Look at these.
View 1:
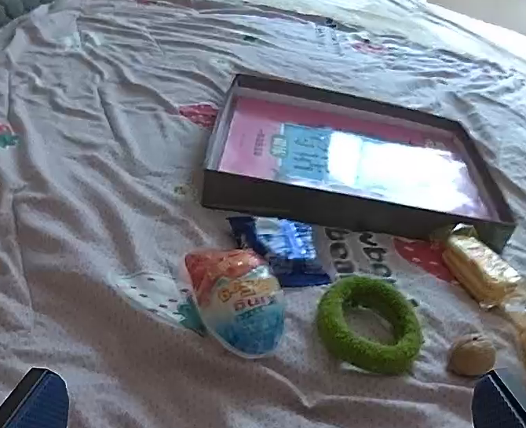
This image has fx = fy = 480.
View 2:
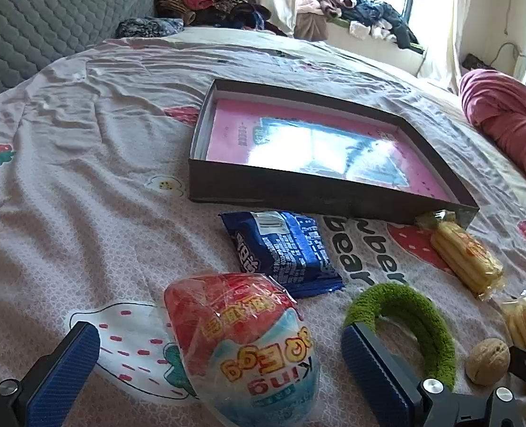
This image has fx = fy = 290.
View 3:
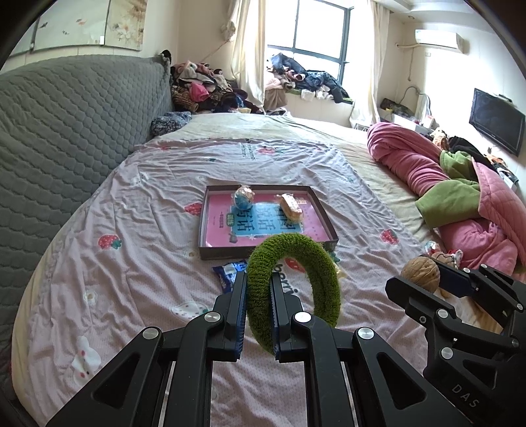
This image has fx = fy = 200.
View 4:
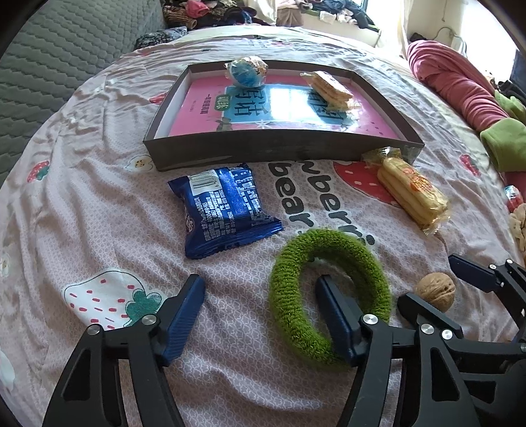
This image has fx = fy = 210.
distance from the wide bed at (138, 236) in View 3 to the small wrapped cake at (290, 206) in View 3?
Approximately 38.4 centimetres.
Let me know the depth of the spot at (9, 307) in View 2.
11.0 centimetres, roughly.
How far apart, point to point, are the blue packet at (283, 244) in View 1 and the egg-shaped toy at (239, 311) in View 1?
I get 10.5 centimetres.
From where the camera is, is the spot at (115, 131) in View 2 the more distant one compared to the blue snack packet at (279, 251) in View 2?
yes
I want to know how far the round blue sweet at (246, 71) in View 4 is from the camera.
23.0 centimetres or so.
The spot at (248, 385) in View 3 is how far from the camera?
Close to 21.8 centimetres.
